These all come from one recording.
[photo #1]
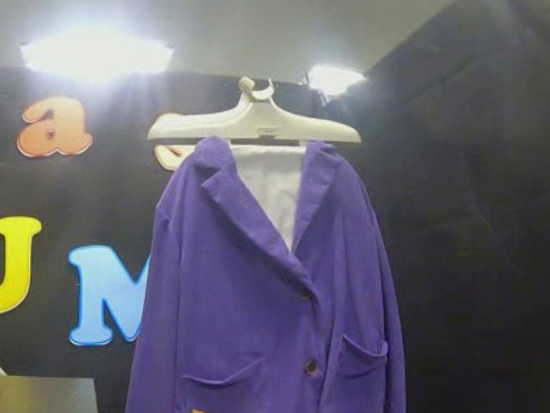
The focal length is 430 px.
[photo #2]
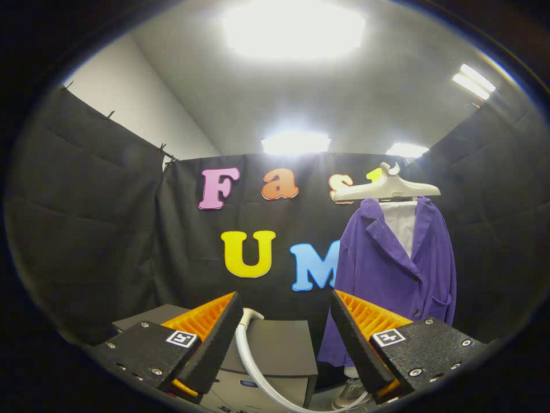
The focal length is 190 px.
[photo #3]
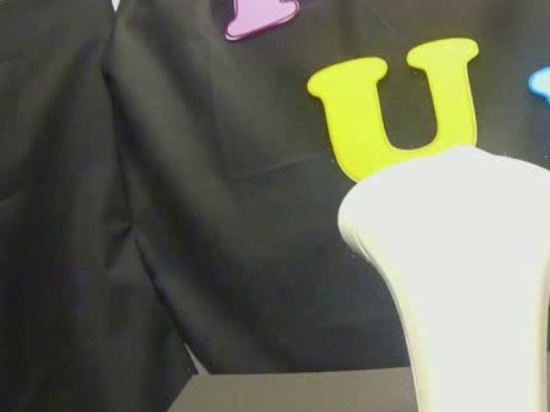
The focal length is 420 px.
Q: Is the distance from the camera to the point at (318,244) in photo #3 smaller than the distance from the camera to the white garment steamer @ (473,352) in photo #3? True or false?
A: false
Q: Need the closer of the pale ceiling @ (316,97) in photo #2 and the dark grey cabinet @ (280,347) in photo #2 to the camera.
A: Of the pale ceiling @ (316,97) in photo #2 and the dark grey cabinet @ (280,347) in photo #2, nearest the camera position is the dark grey cabinet.
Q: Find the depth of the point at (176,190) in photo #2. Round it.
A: The point at (176,190) in photo #2 is at a depth of 108 cm.
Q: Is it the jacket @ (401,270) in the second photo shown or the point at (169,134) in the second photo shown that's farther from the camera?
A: Given the jacket @ (401,270) in the second photo shown and the point at (169,134) in the second photo shown, the farther one from the lens is the point at (169,134) in the second photo shown.
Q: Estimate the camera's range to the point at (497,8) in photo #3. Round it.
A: In camera coordinates, the point at (497,8) in photo #3 has a depth of 63 cm.
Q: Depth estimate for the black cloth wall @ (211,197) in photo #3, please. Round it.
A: The z-distance from the camera to the black cloth wall @ (211,197) in photo #3 is 86 cm.
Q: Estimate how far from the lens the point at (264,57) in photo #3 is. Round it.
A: The distance from the camera to the point at (264,57) in photo #3 comes out to 80 cm.
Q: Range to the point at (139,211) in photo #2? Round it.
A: The point at (139,211) in photo #2 lies at roughly 87 cm from the camera.
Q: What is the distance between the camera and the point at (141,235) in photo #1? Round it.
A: The distance between the lens and the point at (141,235) in photo #1 is 114 cm.
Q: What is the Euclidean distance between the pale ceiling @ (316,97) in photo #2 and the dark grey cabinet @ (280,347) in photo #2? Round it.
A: The 3D distance between the pale ceiling @ (316,97) in photo #2 and the dark grey cabinet @ (280,347) in photo #2 comes to 251 cm.
